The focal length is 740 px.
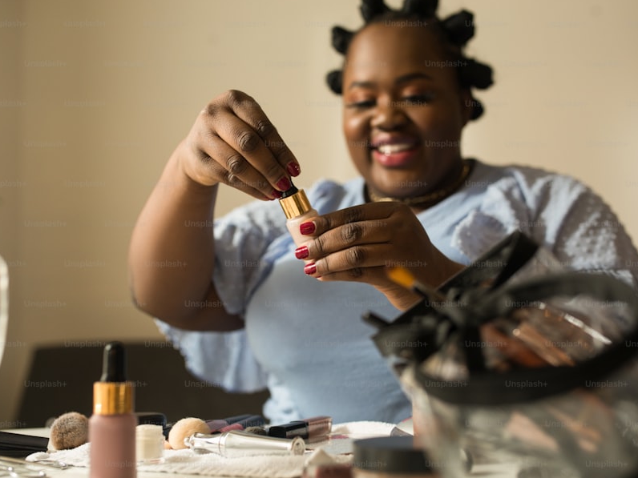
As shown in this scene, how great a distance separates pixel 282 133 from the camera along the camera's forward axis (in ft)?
5.92

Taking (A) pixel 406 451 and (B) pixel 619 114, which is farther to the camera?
(B) pixel 619 114

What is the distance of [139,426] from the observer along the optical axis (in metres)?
0.57

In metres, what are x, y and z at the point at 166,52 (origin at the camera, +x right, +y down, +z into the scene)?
(-0.41, -0.50, 1.96)

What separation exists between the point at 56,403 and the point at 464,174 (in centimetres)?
117

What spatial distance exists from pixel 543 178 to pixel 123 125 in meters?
1.34

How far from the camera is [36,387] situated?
1.74 meters

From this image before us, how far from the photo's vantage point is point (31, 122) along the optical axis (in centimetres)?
202

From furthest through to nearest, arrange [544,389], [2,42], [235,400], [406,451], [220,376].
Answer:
[2,42]
[235,400]
[220,376]
[406,451]
[544,389]

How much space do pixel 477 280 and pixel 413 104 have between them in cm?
56

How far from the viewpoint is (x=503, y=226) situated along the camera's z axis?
0.85 m

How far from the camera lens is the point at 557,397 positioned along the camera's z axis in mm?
297

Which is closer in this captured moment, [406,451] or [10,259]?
[406,451]

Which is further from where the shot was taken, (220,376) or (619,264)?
(220,376)

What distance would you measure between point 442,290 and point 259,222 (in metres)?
0.62

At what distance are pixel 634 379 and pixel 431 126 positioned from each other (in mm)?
658

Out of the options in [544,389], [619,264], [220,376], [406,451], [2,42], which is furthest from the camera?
[2,42]

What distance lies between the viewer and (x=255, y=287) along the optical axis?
971mm

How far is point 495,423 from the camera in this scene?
0.31 m

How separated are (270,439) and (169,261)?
1.33 feet

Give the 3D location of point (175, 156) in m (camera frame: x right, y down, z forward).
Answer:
(-0.16, -0.09, 0.80)

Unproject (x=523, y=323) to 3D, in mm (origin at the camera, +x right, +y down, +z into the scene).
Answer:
(92, 38, 331)

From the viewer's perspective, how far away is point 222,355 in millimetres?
1084
